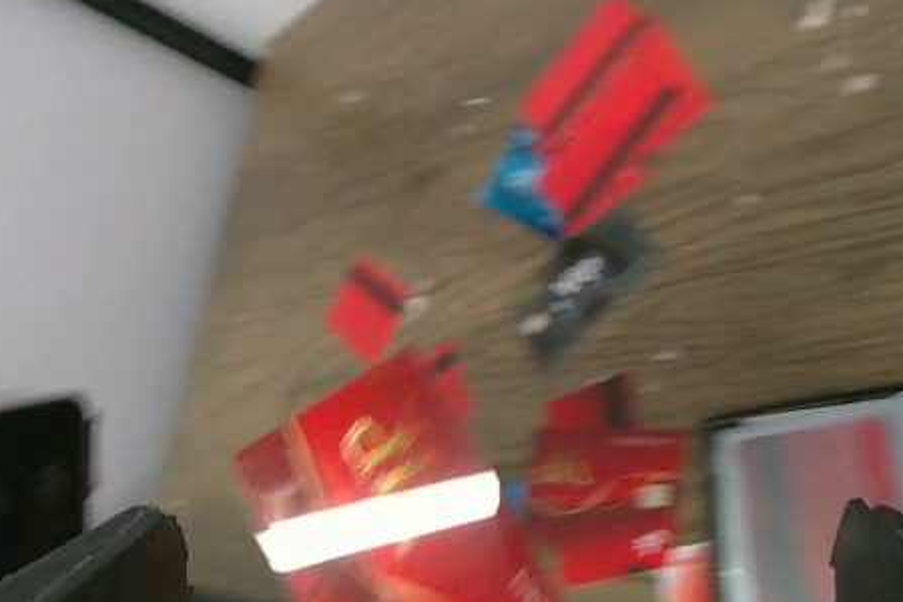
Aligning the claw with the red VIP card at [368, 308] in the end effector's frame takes 9.3 cm to the left and 17.5 cm down.
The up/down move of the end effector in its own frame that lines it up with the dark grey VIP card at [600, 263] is 8.8 cm down.
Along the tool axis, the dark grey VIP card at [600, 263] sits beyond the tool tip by 28.2 cm.
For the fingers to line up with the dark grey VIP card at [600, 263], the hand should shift 4.7 cm to the right.
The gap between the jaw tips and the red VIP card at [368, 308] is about 44.6 cm.
